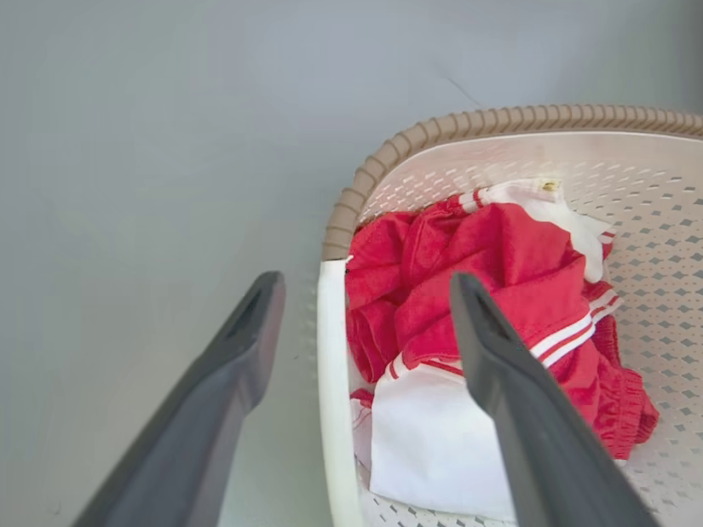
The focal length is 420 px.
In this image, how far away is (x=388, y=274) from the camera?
23.4 centimetres

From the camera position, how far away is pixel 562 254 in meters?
0.218

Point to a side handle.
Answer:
(335, 412)

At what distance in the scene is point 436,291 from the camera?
0.718ft

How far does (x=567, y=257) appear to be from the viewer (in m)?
0.220
